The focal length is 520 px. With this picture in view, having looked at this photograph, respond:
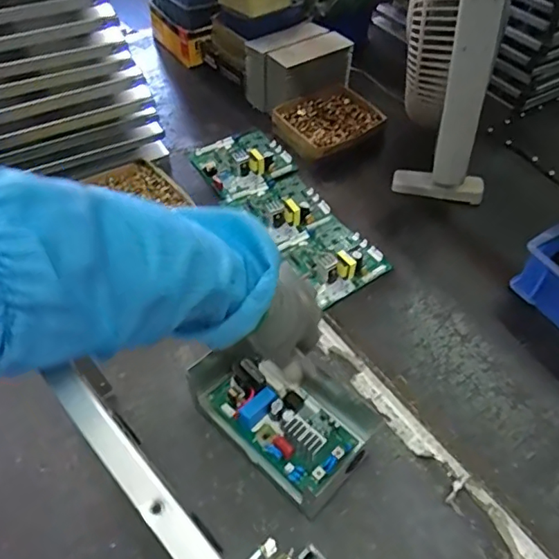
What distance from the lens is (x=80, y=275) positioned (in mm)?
268

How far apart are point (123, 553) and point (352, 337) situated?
360mm

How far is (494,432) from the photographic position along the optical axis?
0.606 metres

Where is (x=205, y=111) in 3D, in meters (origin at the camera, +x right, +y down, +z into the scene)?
(-0.153, -0.346, 1.064)

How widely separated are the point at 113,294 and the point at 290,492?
34.2cm

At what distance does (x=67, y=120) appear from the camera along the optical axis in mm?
784

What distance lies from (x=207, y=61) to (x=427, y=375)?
83.4 cm

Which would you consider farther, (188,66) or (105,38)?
(188,66)

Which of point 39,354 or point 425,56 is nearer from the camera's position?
point 39,354

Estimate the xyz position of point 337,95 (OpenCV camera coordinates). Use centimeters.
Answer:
(11.4, -36.3, 101.6)

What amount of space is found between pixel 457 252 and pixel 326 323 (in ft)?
0.880

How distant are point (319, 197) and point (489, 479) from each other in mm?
489

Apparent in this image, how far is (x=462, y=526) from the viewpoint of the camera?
0.531 metres

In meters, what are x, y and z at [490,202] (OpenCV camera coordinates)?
(0.358, -0.131, 0.876)

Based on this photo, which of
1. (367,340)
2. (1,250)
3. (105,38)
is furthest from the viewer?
(105,38)

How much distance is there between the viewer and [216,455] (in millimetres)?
574

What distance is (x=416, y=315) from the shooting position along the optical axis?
2.331 feet

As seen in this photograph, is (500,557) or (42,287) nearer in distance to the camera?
(42,287)

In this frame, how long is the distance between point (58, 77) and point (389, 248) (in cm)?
55.0

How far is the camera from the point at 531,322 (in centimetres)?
72.1

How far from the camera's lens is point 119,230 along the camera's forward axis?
301 millimetres

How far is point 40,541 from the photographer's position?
0.507 meters

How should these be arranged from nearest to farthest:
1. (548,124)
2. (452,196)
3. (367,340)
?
(367,340) → (452,196) → (548,124)
